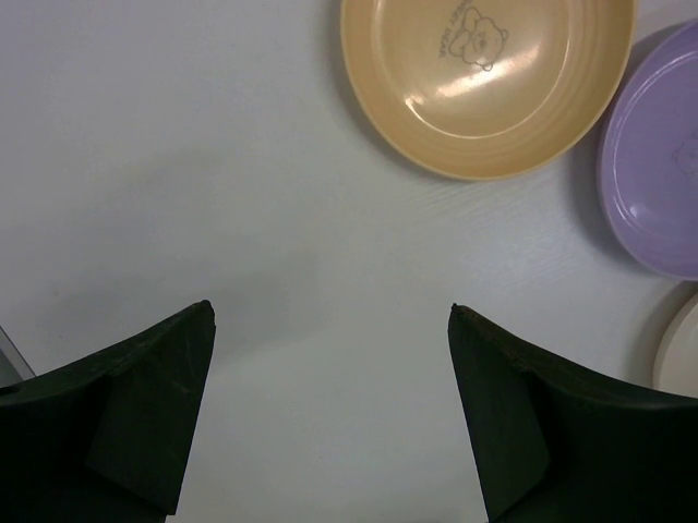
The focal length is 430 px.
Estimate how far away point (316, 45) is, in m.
0.289
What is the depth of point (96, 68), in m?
0.280
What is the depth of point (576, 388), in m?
0.075
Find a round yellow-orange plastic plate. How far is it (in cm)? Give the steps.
Pixel: (481, 87)
Edge pixels: (354, 89), (615, 89)
Size in the image = 615 - 354 = 261 px
Real size: about 18.1 cm
Distance from the camera = focal length * real size / size in the image = 430 * 18.1 / 261 = 29.8 cm
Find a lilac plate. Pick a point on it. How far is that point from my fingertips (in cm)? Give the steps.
Where the fingertips would meet: pixel (333, 315), depth: about 14.9 cm
Lilac plate: pixel (648, 158), depth: about 32.7 cm
Forward = object depth - fingertip depth = 32.7 - 14.9 = 17.8 cm
Right of the fingertips: about 23.5 cm
Down from the fingertips: about -9.9 cm
Distance = sqrt(forward^2 + right^2 + down^2) = sqrt(17.8^2 + 23.5^2 + (-9.9)^2) = 31.1 cm
